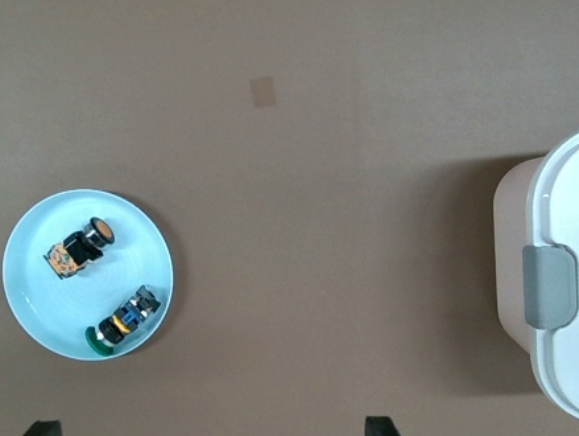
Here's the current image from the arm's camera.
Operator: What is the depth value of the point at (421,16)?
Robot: 53.0 centimeters.
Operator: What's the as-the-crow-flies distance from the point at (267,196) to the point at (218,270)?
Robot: Roughly 9.5 centimeters in a straight line.
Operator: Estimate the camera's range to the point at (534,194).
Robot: Depth: 39.2 centimeters.
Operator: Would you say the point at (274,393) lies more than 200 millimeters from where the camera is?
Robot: yes
